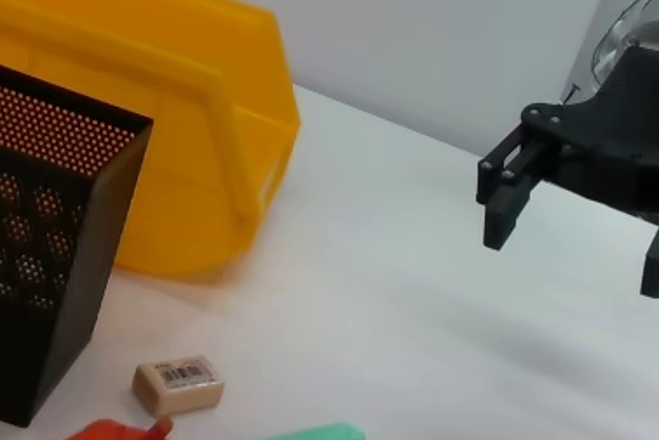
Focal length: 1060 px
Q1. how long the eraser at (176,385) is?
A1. 37 millimetres

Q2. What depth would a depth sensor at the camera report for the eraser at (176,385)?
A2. 441 millimetres

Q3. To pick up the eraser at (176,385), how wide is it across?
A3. 23 millimetres

